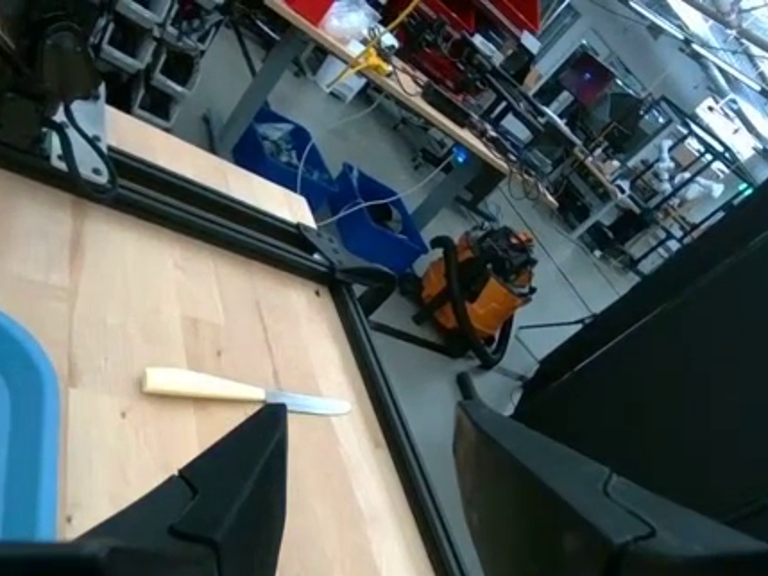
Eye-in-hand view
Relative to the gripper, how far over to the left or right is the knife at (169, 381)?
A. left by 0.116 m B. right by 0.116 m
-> A. left by 0.116 m
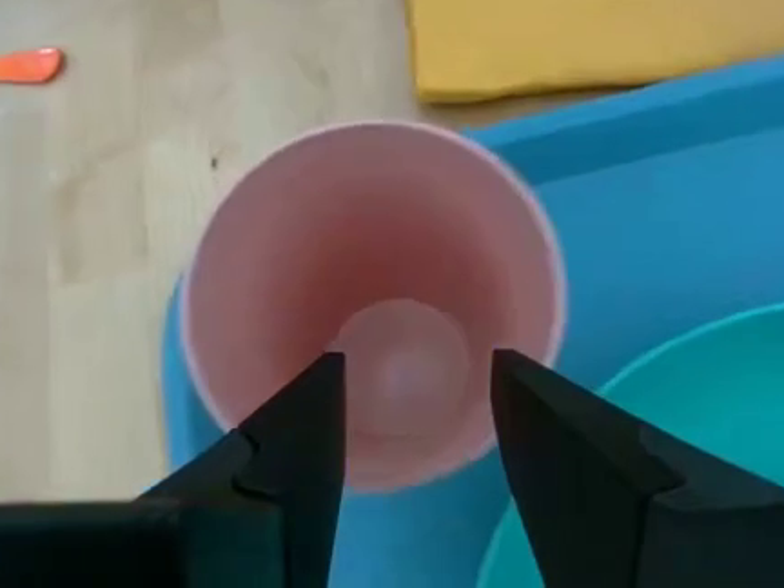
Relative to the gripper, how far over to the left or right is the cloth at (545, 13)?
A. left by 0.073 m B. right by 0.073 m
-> B. right by 0.073 m
